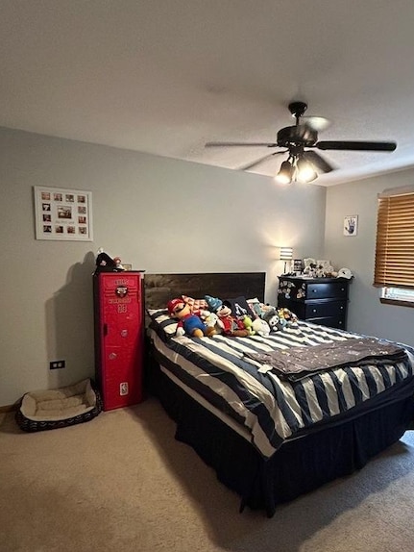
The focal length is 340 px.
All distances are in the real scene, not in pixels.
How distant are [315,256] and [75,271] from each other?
3274 millimetres

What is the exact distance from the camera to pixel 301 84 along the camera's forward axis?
81.0 inches

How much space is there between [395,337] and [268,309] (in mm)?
1680

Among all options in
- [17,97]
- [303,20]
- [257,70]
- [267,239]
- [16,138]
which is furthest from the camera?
[267,239]

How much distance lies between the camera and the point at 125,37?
5.80 ft

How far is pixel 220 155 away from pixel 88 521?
3.26 m

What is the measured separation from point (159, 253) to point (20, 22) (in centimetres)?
240

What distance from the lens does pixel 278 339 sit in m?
3.05

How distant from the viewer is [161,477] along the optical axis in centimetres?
227

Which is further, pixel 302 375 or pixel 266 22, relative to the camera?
pixel 302 375

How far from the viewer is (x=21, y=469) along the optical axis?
242 cm

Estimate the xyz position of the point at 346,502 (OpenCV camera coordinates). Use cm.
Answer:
(87, 141, 196)

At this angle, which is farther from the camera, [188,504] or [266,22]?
[188,504]

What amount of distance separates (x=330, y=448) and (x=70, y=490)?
169cm

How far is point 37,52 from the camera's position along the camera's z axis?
1966mm

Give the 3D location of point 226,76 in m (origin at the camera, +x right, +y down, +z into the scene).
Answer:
(0.13, -1.18, 2.04)

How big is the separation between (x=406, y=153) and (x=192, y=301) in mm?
2681

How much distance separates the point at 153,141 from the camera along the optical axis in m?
3.36

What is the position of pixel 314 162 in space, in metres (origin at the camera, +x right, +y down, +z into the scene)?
(0.80, -0.83, 2.42)

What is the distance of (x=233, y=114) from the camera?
2.57 m

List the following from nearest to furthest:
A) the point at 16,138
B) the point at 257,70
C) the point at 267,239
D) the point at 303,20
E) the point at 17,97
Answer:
the point at 303,20 → the point at 257,70 → the point at 17,97 → the point at 16,138 → the point at 267,239

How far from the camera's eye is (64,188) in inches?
136

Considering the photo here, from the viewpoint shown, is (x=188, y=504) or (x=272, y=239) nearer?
(x=188, y=504)
